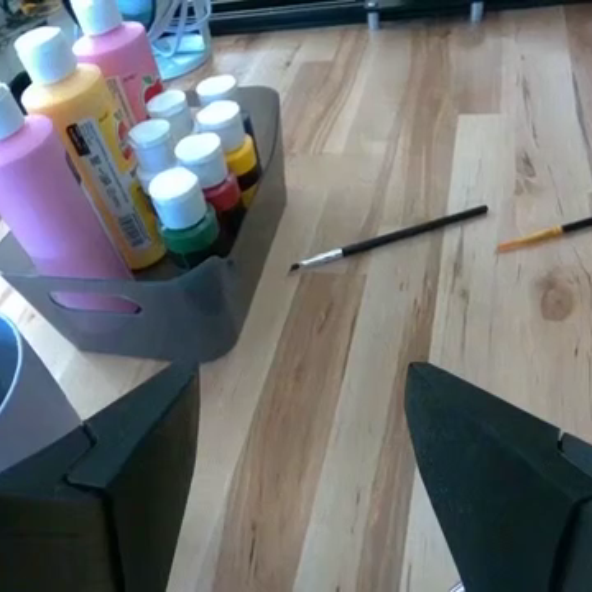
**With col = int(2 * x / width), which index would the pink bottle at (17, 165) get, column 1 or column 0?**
column 0

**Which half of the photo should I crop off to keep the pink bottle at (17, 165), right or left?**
right

